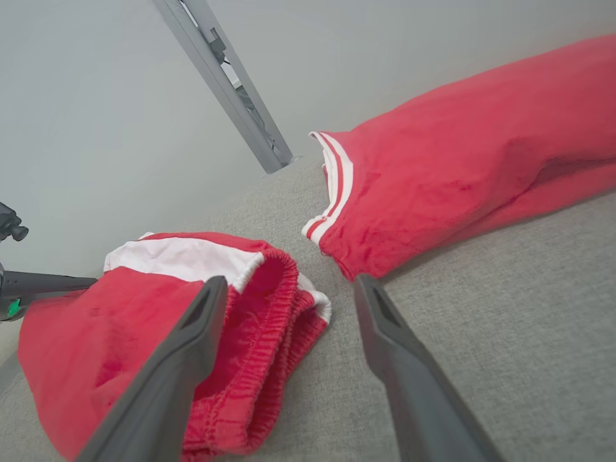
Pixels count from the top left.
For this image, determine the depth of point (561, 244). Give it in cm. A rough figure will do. 14 centimetres or so.
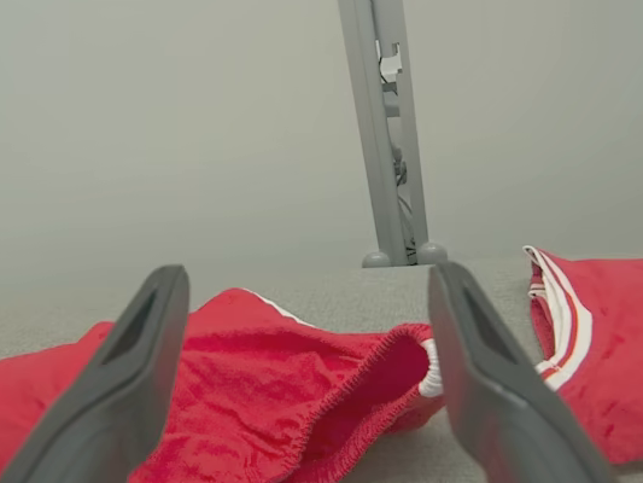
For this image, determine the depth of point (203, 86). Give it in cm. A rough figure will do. 72 centimetres or so.
